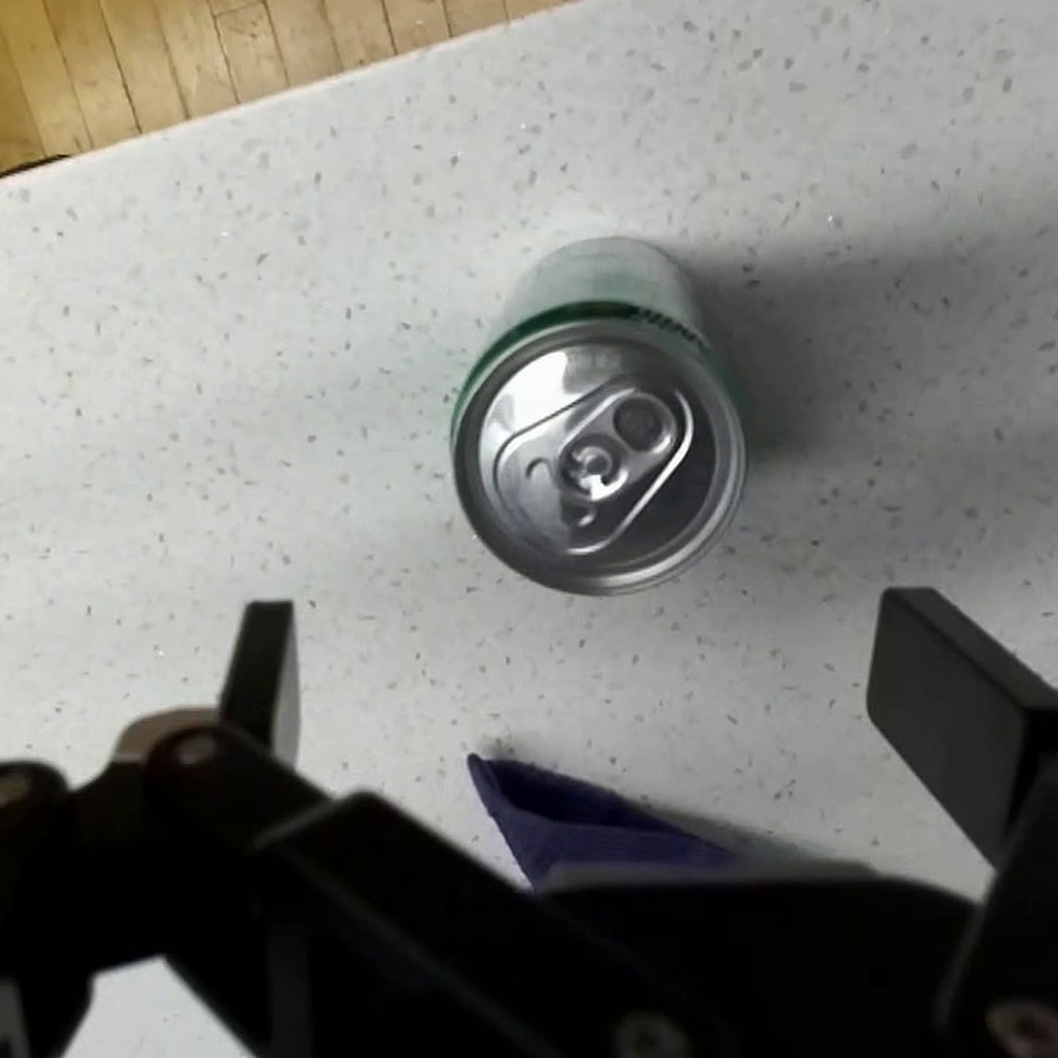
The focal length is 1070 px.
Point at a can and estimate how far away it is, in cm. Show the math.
Pixel: (600, 443)
Edge pixels: (454, 479), (721, 370)
Size in pixels = sqrt((721 - 454)^2 + (479 - 370)^2) = 288 px
True size: about 4.9 cm
Distance from the camera = focal length * true size / size in pixels = 1070 * 4.9 / 288 = 18.2 cm
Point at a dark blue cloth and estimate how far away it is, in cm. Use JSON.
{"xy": [567, 820], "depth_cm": 34.4}
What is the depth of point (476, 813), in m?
0.359
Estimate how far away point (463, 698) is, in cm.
34.4
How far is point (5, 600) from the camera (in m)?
0.364
